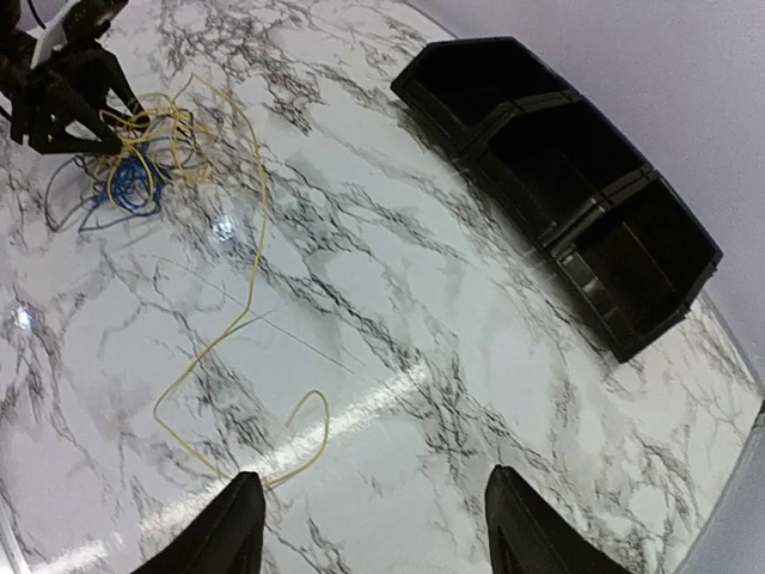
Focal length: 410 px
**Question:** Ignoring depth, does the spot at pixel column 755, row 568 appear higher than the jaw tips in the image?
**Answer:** No.

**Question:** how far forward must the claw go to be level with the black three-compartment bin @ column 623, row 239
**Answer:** Close to 321 millimeters.

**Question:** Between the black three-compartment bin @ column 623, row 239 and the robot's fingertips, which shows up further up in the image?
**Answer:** The black three-compartment bin @ column 623, row 239 is further up in the image.

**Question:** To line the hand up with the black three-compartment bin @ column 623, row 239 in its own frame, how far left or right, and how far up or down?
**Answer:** It's 281 millimeters right and 44 millimeters down.

